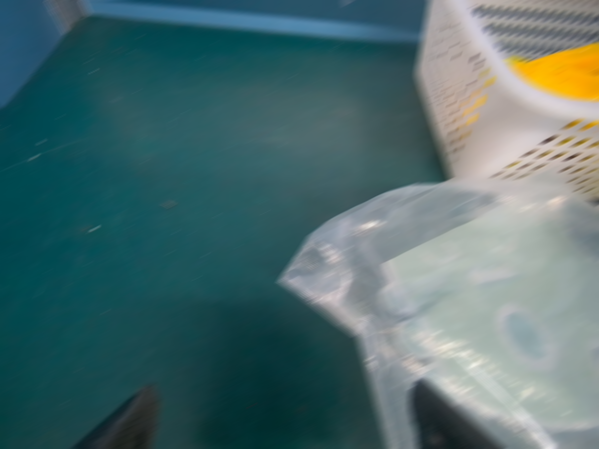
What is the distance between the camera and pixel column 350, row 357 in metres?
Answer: It's 0.166 m away.
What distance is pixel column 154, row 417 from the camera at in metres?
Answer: It's 0.084 m away.
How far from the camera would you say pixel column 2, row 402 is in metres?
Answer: Its depth is about 0.136 m.
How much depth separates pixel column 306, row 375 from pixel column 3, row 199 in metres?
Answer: Around 0.040 m deeper.
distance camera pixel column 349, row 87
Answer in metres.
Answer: Pixel column 349, row 87 sits about 0.307 m away.
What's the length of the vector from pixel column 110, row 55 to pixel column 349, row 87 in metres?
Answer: Straight line: 0.296 m.
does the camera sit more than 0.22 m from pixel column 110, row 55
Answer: Yes.
